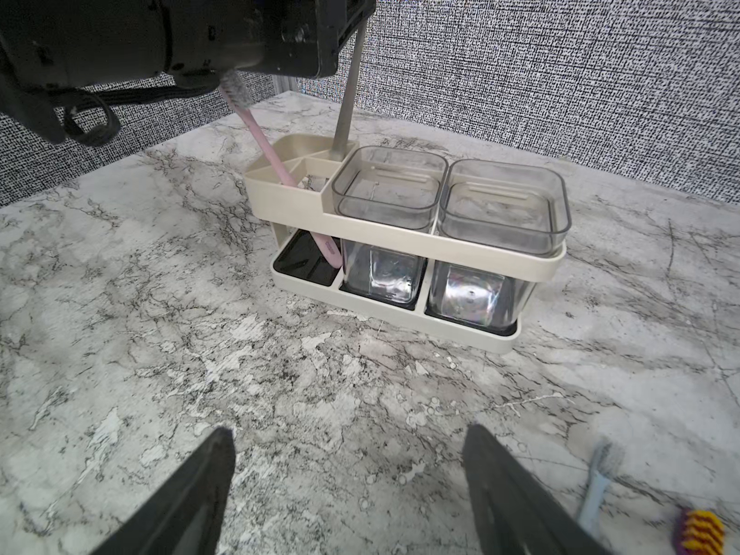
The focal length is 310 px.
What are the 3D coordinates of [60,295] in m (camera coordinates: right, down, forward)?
(-0.318, 0.017, 0.297)

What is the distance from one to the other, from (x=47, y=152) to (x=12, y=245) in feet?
0.662

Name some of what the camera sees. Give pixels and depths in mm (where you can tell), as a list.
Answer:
- toothbrush holder (282, 201): 226 mm
- worktop (109, 336): 266 mm
- adjoining clear cup (385, 192)

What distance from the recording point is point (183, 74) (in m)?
0.116

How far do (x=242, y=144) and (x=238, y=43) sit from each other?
0.483m

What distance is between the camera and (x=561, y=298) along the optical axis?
306 mm

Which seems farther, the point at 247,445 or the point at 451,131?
the point at 451,131

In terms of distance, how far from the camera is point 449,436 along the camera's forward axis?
0.219 m

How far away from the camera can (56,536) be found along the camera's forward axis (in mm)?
174

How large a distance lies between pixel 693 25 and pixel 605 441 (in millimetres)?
436

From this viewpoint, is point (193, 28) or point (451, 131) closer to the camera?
point (193, 28)

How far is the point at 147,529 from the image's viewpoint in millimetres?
59

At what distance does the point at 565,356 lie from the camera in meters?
0.262

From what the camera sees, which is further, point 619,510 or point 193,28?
point 619,510

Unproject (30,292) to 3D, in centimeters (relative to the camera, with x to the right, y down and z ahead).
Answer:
(-35.5, 1.4, 30.0)

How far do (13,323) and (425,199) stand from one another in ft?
1.291

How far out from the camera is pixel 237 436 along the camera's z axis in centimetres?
21.4

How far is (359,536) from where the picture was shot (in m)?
0.181
